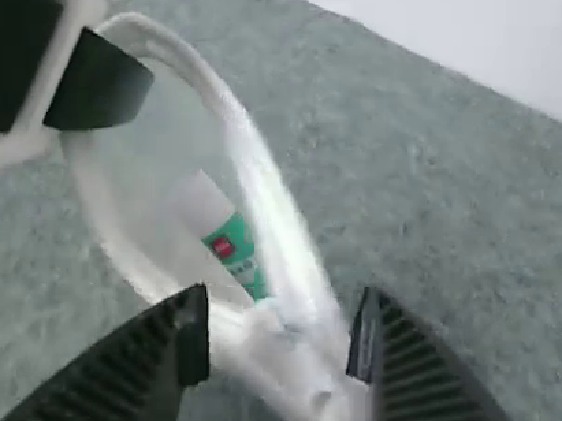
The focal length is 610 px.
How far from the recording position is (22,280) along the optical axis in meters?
0.341

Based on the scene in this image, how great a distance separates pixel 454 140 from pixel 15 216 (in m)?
0.285

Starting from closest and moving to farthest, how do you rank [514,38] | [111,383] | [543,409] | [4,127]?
[111,383] < [4,127] < [543,409] < [514,38]

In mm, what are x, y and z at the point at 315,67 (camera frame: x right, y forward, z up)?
(25, 453, 106)

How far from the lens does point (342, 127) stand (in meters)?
0.419

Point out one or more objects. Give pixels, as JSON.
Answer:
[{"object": "green-labelled tube", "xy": [226, 235]}]

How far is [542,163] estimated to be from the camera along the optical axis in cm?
40.9

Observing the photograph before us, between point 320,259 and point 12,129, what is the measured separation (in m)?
0.238

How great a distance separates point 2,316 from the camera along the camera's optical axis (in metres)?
0.328

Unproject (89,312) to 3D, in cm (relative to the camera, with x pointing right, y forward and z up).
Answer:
(-10.3, 33.1, -5.5)

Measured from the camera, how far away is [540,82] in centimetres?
44.7

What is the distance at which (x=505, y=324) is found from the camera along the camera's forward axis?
1.114 ft

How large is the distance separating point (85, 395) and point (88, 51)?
84 millimetres

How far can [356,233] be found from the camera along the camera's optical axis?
1.211 ft

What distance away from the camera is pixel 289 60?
45.7 cm

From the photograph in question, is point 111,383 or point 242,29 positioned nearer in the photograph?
point 111,383

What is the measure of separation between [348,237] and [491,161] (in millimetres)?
116

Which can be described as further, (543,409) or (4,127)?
(543,409)
